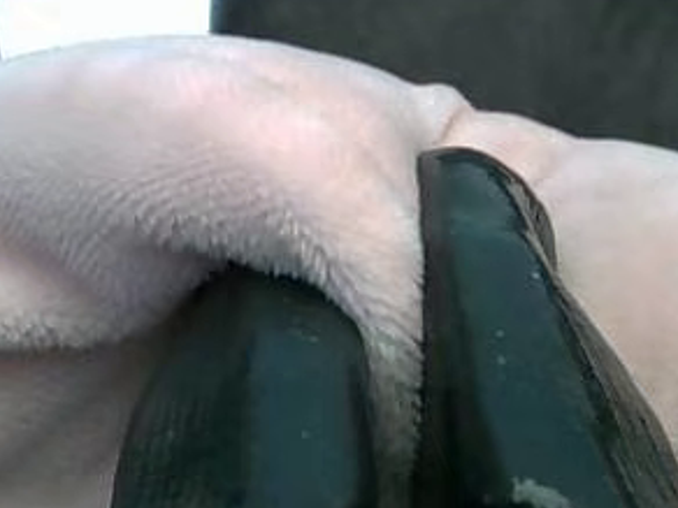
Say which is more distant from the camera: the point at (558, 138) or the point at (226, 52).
The point at (558, 138) is further.
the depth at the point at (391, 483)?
That's 69 millimeters.
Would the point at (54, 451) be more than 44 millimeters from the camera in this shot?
Yes
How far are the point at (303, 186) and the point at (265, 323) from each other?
About 11 millimeters apart.
